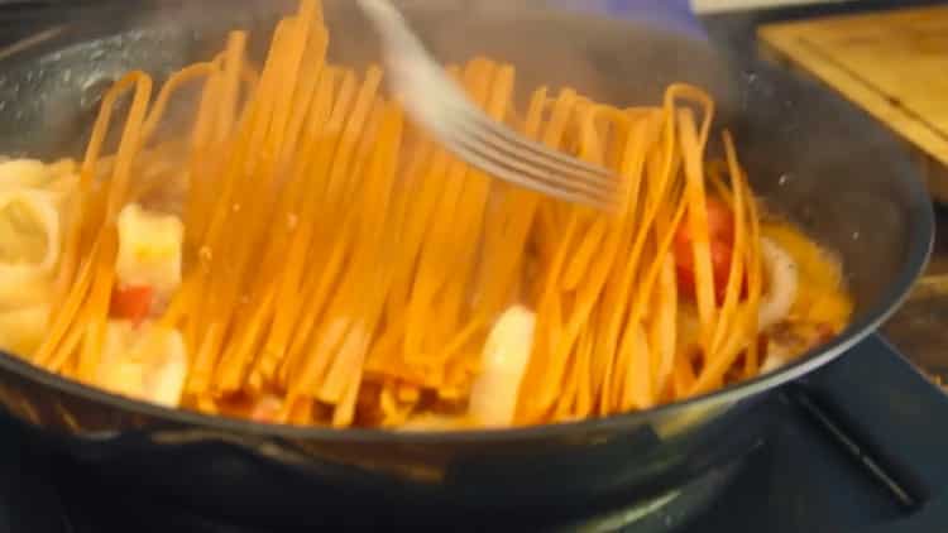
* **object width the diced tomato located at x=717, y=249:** 2.3 cm
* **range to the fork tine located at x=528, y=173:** 49.4 cm
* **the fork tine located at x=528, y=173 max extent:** 4.6 cm
